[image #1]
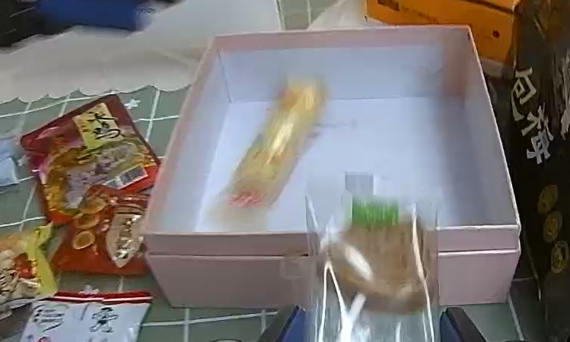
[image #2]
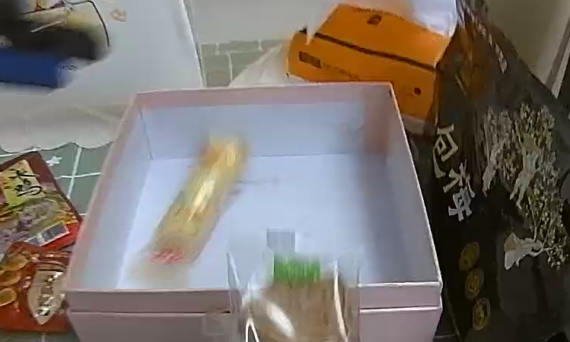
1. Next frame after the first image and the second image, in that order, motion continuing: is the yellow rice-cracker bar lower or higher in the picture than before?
lower
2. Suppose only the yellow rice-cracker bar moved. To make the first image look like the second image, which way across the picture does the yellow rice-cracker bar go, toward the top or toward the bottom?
toward the bottom
